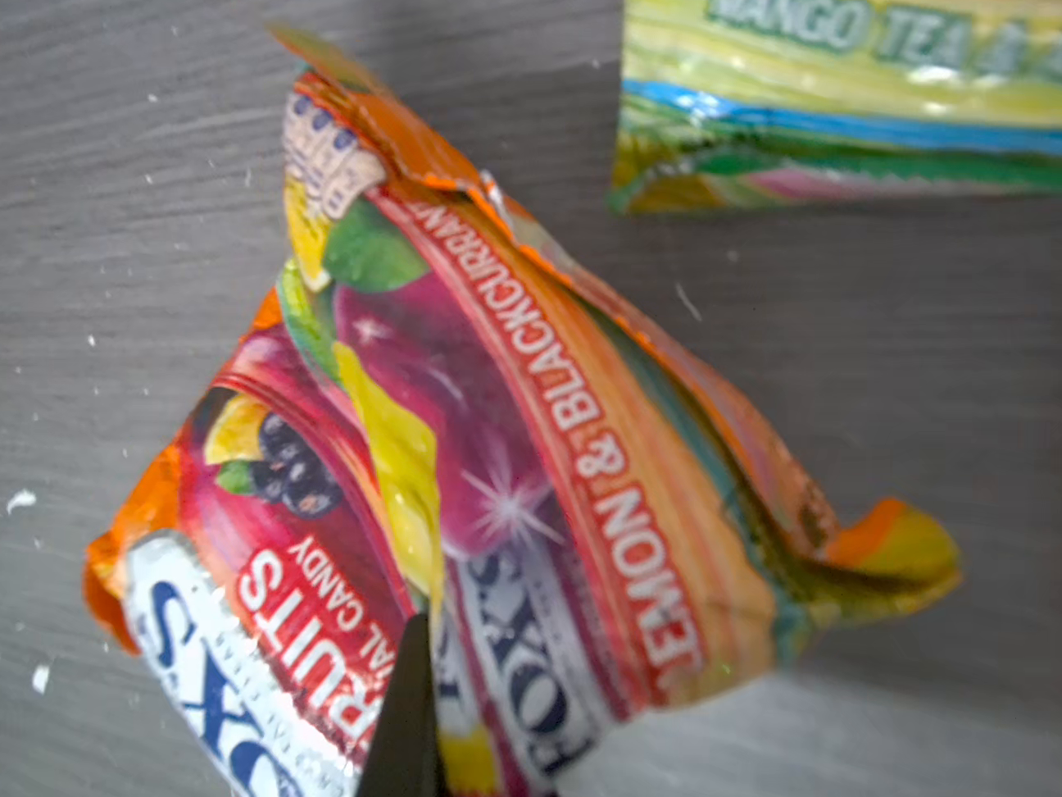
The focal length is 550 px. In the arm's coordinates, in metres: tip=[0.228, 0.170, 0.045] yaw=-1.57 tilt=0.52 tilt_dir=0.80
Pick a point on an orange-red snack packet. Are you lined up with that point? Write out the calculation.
Orange-red snack packet: at (338, 498)
Where the gripper would land: (543, 586)
Gap right in the image ≈ -0.025 m
Gap up in the image ≈ 0.029 m
Image right, in the arm's axes = (cos(yaw), sin(yaw)) = (cos(-1.57), sin(-1.57)) = (0.001, -1.000)
Image up, in the arm's axes = (-sin(yaw), cos(yaw)) = (1.000, 0.001)
Move = gap right × image right + gap up × image up = -0.025 × (0.001, -1.000) + 0.029 × (1.000, 0.001) = (0.029, 0.025) m
Goal = tip + move = (0.228, 0.170) + (0.029, 0.025) = (0.257, 0.195) m
Length of the move = √(0.029² + 0.025²) = 0.038 m
Lined up (within 0.02 m)? 0.038 ≥ 0.02, so no
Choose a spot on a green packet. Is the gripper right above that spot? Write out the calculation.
Green packet: at (889, 33)
Where the gripper would land: (543, 586)
Gap right in the image ≈ 0.054 m
Gap up in the image ≈ 0.093 m
Image right, in the arm's axes = (cos(yaw), sin(yaw)) = (cos(-1.57), sin(-1.57)) = (0.001, -1.000)
Image up, in the arm's axes = (-sin(yaw), cos(yaw)) = (1.000, 0.001)
Move = gap right × image right + gap up × image up = 0.054 × (0.001, -1.000) + 0.093 × (1.000, 0.001) = (0.093, -0.054) m
Goal = tip + move = (0.228, 0.170) + (0.093, -0.054) = (0.321, 0.116) m
Length of the move = √(0.093² + (-0.054)²) = 0.108 m
Lined up (within 0.02 m)? 0.108 ≥ 0.02, so no
